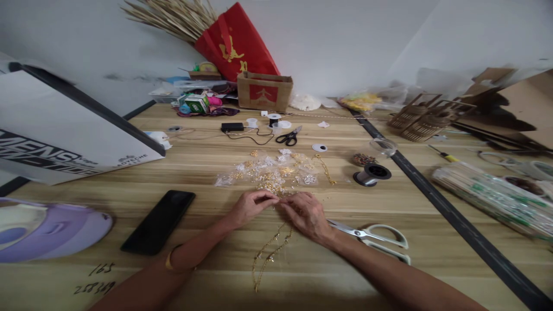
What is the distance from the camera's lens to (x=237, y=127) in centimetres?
56.5

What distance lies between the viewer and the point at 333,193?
37.9 cm

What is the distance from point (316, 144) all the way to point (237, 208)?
1.356ft

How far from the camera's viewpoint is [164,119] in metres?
0.651

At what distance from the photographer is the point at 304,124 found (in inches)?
25.48

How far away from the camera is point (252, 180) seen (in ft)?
1.321

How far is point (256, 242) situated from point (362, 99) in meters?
0.990

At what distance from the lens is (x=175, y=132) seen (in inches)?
22.87

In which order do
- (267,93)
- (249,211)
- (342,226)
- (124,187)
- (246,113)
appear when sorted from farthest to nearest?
(246,113) → (267,93) → (124,187) → (342,226) → (249,211)

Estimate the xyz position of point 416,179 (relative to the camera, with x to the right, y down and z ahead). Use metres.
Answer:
(0.464, 0.091, 0.426)

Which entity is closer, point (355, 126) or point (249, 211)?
point (249, 211)

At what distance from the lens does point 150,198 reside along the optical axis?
35.7cm

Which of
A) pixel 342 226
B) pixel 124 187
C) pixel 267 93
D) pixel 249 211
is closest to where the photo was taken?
pixel 249 211

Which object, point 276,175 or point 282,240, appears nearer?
point 282,240

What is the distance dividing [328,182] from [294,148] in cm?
20.2

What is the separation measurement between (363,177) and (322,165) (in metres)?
0.125

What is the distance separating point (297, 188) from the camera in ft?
1.268

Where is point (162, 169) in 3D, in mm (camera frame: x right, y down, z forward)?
(-352, 47, 432)

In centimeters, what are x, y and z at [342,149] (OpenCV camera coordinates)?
(27.9, -4.3, 52.0)

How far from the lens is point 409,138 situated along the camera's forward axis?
58.0cm

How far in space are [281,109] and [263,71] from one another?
270mm

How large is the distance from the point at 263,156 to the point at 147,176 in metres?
0.366

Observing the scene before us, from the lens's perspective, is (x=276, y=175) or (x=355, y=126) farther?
(x=355, y=126)
